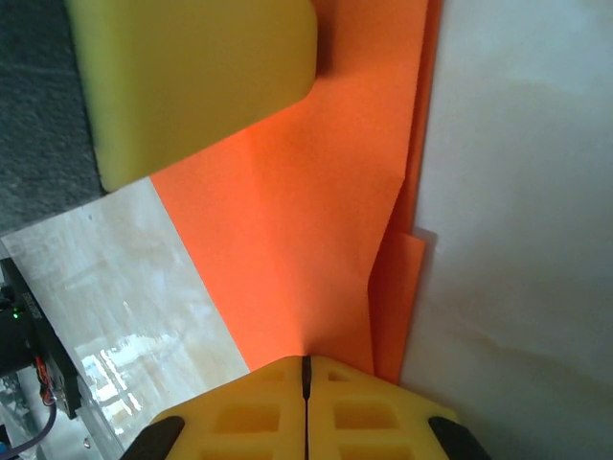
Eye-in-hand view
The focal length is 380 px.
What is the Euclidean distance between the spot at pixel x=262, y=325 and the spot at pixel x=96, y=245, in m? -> Approximately 0.133 m.
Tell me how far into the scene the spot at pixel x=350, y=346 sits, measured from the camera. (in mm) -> Approximately 81 mm.
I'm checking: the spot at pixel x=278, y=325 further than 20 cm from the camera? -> No.
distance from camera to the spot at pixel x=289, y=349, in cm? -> Approximately 9.6 cm.
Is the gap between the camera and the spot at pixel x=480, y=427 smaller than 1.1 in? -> No.
